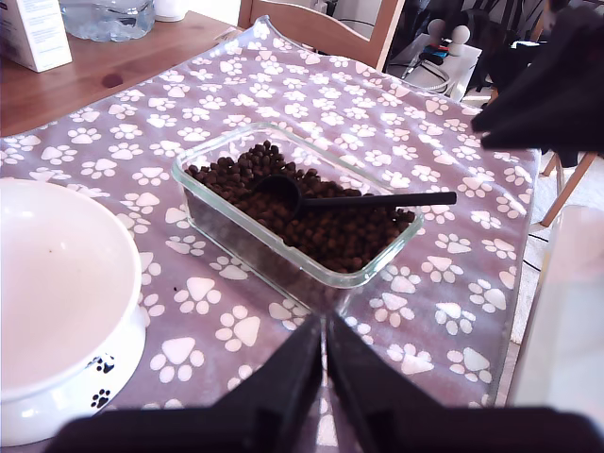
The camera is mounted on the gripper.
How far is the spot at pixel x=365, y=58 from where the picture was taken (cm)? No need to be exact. ~76 cm
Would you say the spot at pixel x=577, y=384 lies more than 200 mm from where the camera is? Yes
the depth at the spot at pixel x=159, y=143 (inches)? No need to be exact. ~18 in
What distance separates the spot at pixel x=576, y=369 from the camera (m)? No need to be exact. ~0.31 m
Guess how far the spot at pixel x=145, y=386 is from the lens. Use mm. ~266 mm
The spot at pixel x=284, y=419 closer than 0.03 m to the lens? No
